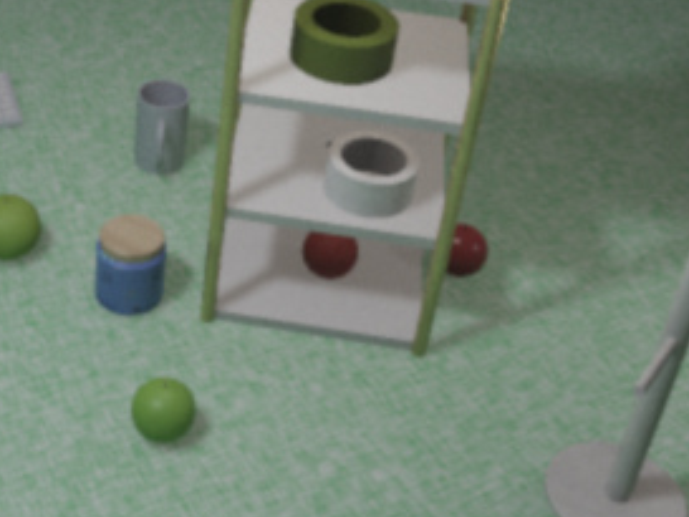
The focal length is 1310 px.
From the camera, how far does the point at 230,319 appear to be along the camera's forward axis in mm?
1554

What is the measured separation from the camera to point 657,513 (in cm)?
141.4

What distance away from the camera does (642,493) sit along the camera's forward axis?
4.698 ft

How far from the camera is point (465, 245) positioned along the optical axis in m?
1.640

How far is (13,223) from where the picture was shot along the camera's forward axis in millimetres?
1533

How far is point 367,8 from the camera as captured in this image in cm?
142.9

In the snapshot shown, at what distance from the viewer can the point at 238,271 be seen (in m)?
1.606

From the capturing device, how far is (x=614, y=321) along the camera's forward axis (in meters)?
1.660

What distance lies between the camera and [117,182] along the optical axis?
1731 mm
